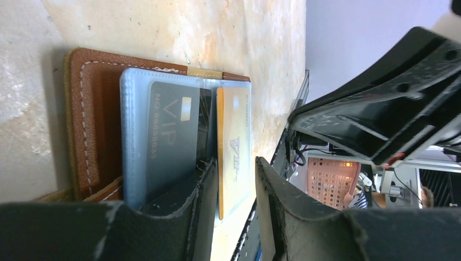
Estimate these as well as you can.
Operator: Which direction and how far sideways to align the fingertips with the grey credit card at pixel 180,104? Measure in inches.
Robot: left by 0.9 inches
Operator: How far does the TCP still need to travel forward to reach the level of the gold card at pixel 232,100? Measure in inches.
Robot: 1.2 inches
Operator: Depth to the grey credit card at pixel 180,104, please. Measure in inches.
Robot: 3.9 inches
